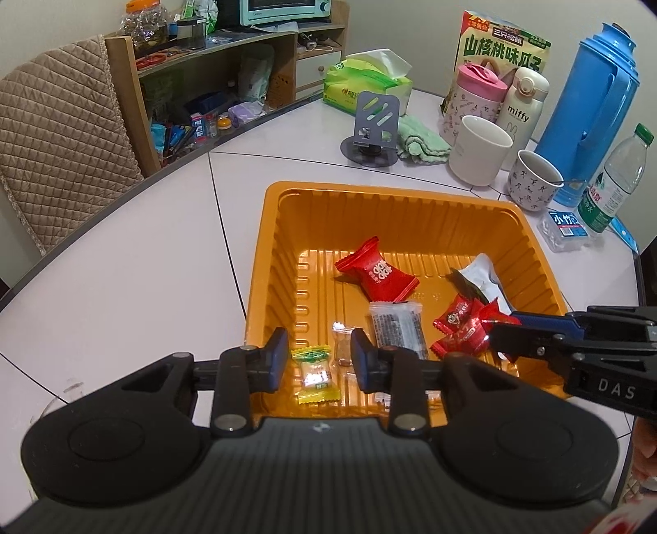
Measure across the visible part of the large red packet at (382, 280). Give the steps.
Actual size: about 6.3 cm
Opposite edges: (354, 251), (403, 301)
Apparent size = sqrt((403 - 354)^2 + (301 - 251)^2) = 70 px
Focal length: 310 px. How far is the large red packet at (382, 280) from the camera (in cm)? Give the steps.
Distance = focal length * actual size / apparent size = 310 * 6.3 / 70 = 27.9 cm
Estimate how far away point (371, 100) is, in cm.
37.2
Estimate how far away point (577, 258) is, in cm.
34.5
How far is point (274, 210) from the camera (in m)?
0.254
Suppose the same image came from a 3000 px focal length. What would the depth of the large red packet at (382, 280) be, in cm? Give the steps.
Distance = focal length * actual size / apparent size = 3000 * 6.3 / 70 = 270.0 cm
